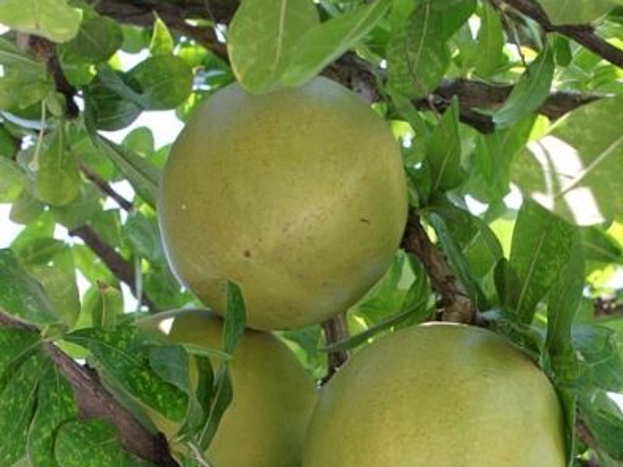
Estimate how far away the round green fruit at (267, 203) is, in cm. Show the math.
Endpoints: (283, 88), (283, 330)
True span ≈ 19.9 cm
Span in pixels = 330 - 88 = 242 px
Focal length ≈ 1370 px
Depth = focal length × true span / span in pixels = 1370 × 19.9 / 242 = 112.7 cm
